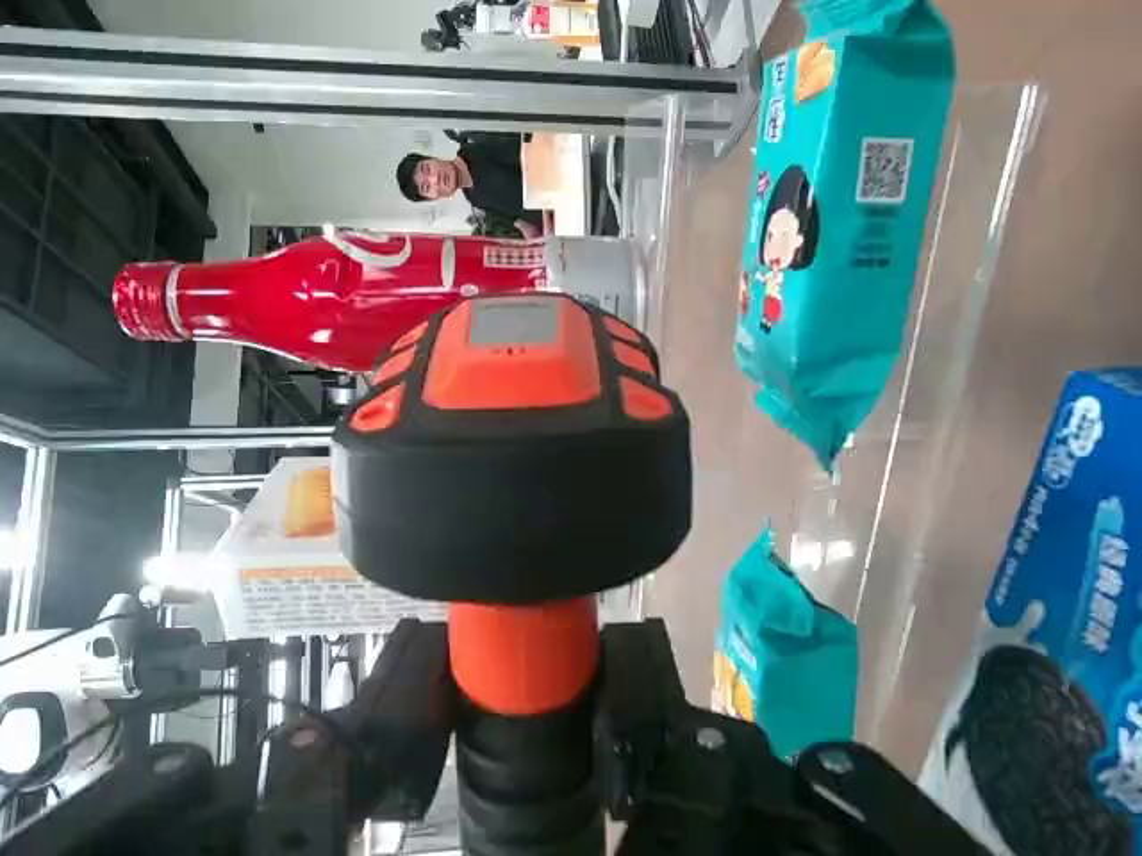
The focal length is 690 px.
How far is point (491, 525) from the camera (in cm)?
8.9
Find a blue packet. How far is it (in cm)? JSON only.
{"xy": [853, 102], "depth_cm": 16.3}
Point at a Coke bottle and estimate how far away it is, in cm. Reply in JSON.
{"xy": [327, 302], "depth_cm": 24.1}
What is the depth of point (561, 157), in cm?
145.7
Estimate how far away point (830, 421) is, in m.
0.194
